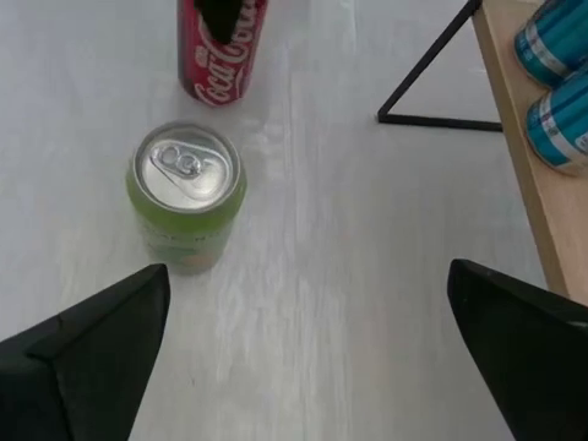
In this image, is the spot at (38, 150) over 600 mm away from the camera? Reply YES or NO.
NO

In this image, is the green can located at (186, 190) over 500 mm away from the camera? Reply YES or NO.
NO

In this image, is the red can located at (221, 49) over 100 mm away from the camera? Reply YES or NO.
YES

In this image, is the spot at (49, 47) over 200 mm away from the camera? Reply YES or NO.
YES

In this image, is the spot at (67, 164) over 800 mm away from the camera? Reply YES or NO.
NO

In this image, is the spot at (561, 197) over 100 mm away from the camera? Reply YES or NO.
YES

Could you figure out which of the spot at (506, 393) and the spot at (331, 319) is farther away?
Between the spot at (506, 393) and the spot at (331, 319), the more distant from the lens is the spot at (331, 319).

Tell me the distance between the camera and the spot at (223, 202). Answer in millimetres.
The camera's distance to the spot at (223, 202) comes out to 211 mm.

